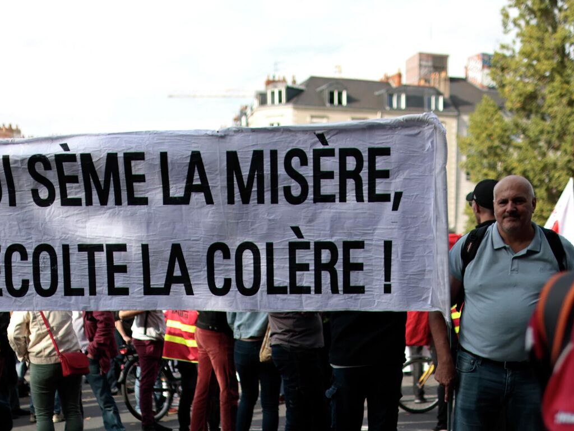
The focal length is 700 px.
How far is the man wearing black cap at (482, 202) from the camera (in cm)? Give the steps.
Edge pixels: (483, 179), (479, 226)
Real size ≈ 31.4 cm
Apparent size = √((483 - 479)² + (226 - 179)²) = 47 px
Distance = focal length · real size / apparent size = 700 · 31.4 / 47 = 467.7 cm
